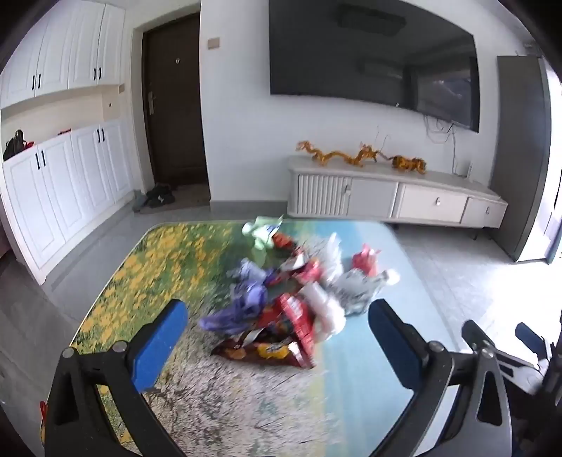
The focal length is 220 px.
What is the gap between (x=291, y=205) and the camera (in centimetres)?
124.4

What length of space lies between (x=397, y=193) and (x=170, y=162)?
2170 mm

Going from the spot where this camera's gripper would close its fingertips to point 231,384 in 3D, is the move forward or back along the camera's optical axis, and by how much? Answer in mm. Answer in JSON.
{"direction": "forward", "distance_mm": 44}

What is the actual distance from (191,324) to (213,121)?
1.379m

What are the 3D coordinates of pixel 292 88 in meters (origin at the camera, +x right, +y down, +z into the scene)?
(0.084, -0.856, 1.033)

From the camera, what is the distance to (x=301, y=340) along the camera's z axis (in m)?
0.198

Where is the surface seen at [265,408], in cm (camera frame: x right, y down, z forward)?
(-1.2, 16.1, 15.5)

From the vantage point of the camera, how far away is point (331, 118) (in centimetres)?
116.5

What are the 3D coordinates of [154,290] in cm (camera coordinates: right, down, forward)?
(-17.7, 7.7, 26.6)

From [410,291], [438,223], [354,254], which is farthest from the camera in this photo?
[438,223]

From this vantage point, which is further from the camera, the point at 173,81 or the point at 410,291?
the point at 173,81

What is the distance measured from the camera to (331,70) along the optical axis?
94.2 cm

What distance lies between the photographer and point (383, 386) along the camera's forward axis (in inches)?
6.53

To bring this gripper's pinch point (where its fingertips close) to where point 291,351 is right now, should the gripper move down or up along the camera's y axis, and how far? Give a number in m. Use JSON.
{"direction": "down", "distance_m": 0.080}

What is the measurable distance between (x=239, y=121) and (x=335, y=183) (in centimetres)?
72.6

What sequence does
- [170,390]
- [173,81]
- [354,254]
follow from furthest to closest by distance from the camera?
[173,81] > [354,254] > [170,390]

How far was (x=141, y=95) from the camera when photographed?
1.550m

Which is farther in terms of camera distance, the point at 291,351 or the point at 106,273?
the point at 106,273

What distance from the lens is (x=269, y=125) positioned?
1231 millimetres

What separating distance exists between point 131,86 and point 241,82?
1352 mm

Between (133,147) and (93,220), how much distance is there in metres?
0.870

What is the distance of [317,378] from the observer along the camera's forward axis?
0.599 feet

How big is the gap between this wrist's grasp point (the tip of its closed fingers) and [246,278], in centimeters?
16.1

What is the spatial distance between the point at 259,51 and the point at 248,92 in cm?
28.9

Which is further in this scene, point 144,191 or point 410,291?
point 144,191

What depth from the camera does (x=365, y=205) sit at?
46.75 inches

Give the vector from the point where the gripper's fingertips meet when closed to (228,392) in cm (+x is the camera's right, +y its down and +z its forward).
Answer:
(-4.9, 11.7, 3.6)
